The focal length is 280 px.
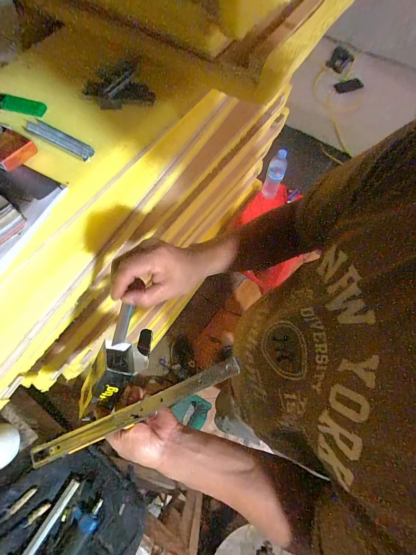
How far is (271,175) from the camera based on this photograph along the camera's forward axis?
101.8 cm

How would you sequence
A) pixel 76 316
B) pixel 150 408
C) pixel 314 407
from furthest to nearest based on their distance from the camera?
1. pixel 76 316
2. pixel 150 408
3. pixel 314 407

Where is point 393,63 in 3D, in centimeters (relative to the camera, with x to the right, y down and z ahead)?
(106.6, -122.7, 157.9)

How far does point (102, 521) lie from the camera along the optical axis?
0.612 m

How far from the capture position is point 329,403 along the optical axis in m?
0.262

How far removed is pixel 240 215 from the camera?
3.813ft

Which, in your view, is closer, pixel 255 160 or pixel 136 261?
pixel 136 261

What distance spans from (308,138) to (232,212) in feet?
2.817

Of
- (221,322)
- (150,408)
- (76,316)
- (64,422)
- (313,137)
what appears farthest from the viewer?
(313,137)

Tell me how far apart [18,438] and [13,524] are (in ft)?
0.565

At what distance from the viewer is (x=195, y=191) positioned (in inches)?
25.64

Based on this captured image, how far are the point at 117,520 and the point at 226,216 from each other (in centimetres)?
101.7

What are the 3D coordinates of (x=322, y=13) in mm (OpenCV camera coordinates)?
(170, -392, 409)

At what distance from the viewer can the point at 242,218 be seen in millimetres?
1159

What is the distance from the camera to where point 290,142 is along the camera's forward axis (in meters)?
1.636

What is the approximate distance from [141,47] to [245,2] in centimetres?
18.7

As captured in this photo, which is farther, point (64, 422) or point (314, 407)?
point (64, 422)

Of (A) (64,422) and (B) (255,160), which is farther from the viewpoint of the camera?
(B) (255,160)

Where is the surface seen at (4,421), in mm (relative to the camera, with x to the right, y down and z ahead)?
(-516, 364, 698)

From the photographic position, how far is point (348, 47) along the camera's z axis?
1613 mm

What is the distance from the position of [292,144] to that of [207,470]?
1729 millimetres

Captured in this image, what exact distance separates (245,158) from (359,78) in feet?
4.425

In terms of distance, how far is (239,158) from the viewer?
78.4 cm
